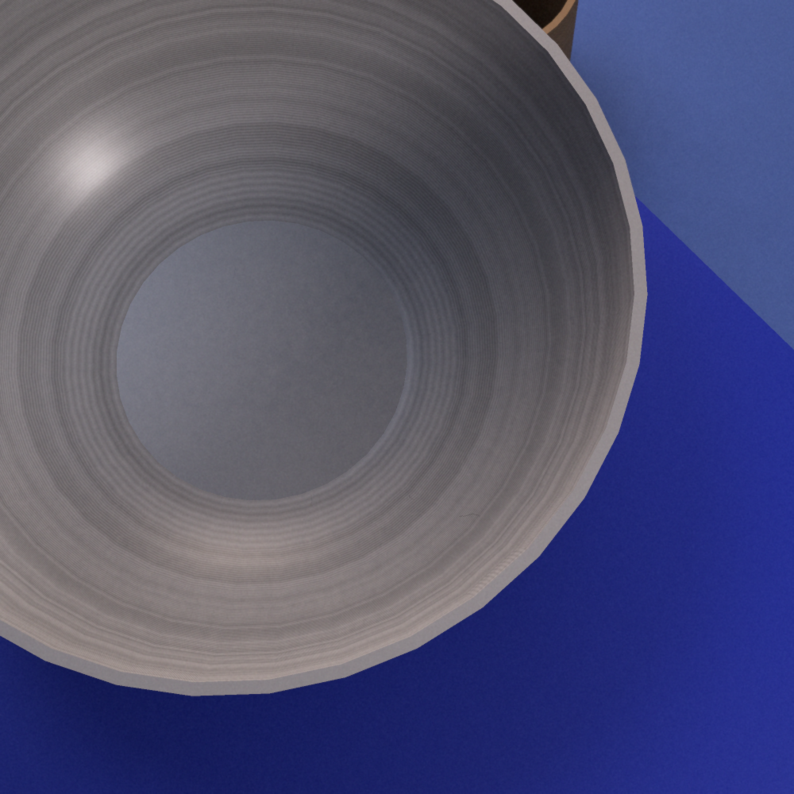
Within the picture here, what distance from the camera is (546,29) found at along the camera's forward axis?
72.1 centimetres

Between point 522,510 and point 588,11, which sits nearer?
point 522,510

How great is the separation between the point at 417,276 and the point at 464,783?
13.6 cm

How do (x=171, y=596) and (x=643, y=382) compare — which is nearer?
(x=171, y=596)

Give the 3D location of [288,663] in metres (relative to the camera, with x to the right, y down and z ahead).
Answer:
(-0.025, 0.062, 0.393)

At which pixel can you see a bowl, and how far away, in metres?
(295, 328), 0.465 metres

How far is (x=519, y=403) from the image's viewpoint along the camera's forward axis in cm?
43.7

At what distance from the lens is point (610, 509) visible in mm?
453

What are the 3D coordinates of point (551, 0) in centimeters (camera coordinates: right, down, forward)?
(7.3, -18.6, 79.9)

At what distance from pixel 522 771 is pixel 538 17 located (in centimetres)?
48.3

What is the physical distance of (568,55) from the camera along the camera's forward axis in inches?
30.66

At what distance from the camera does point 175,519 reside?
0.449 meters

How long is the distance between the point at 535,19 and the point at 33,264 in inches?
17.08

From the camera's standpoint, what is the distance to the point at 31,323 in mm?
457

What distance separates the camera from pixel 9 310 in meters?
0.454

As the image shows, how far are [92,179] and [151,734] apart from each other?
0.150 meters

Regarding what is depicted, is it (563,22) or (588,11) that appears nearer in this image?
(563,22)

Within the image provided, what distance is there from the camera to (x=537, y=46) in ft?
1.355
